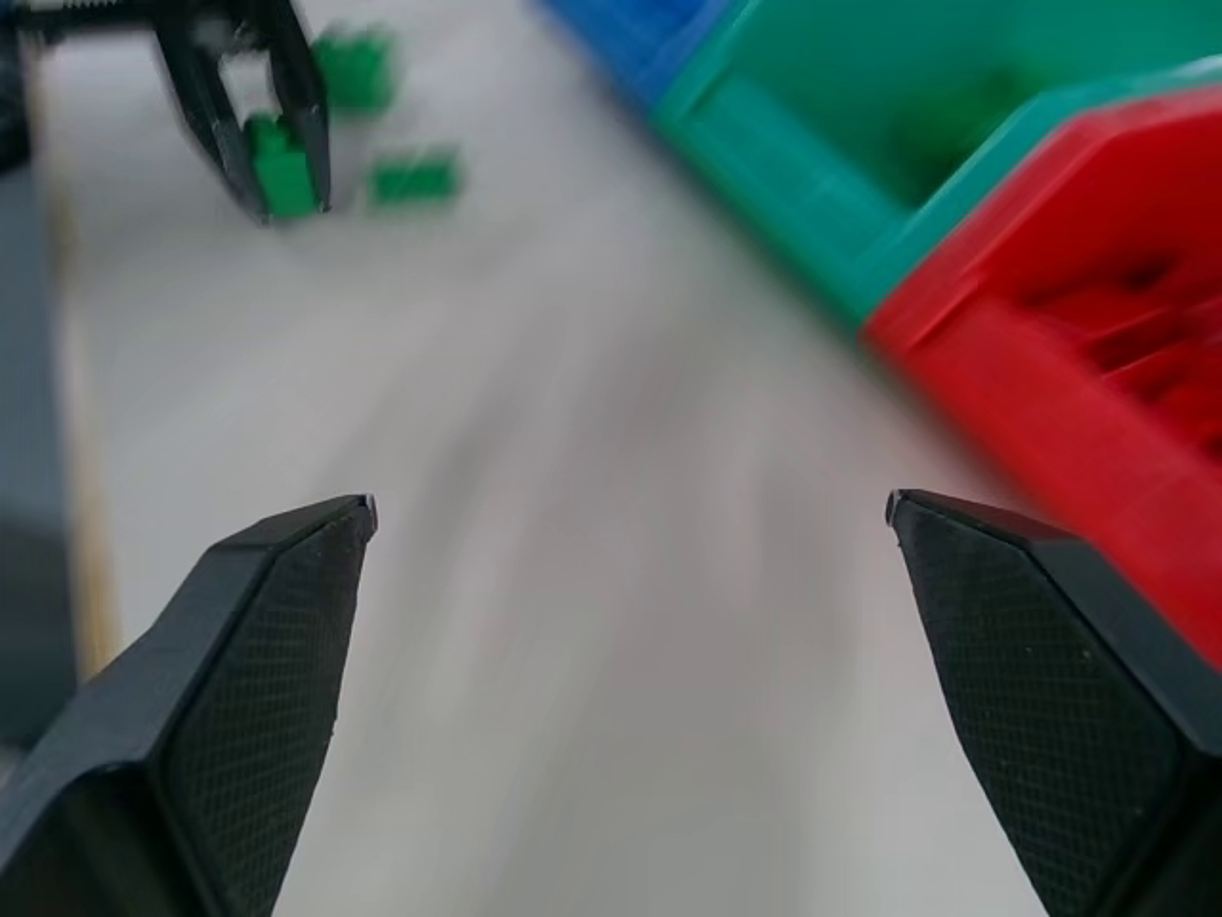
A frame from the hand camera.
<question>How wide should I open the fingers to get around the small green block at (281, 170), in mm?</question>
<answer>16 mm</answer>
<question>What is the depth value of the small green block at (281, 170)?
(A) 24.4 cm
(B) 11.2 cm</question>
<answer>A</answer>
